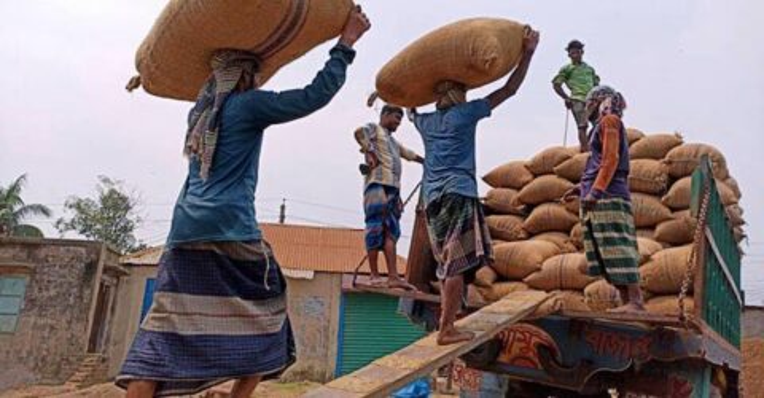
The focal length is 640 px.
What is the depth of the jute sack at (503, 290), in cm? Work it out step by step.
Endpoints: (484, 298), (526, 284)
Actual size ≈ 31.9 cm
Size in pixels = √((526 - 484)² + (298 - 284)²) = 44 px
Depth = focal length × actual size / size in pixels = 640 × 31.9 / 44 = 464.0 cm
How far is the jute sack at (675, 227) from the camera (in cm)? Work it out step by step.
Endpoints: (654, 228), (695, 228)
Actual size ≈ 26.7 cm
Size in pixels = 695 - 654 = 41 px
Depth = focal length × actual size / size in pixels = 640 × 26.7 / 41 = 416.8 cm
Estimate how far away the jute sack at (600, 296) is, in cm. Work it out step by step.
Endpoints: (583, 294), (619, 294)
Actual size ≈ 22.3 cm
Size in pixels = 619 - 583 = 36 px
Depth = focal length × actual size / size in pixels = 640 × 22.3 / 36 = 396.4 cm
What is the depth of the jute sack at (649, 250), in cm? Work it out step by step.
Endpoints: (640, 236), (640, 265)
Actual size ≈ 18.3 cm
Size in pixels = 265 - 236 = 29 px
Depth = focal length × actual size / size in pixels = 640 × 18.3 / 29 = 403.9 cm
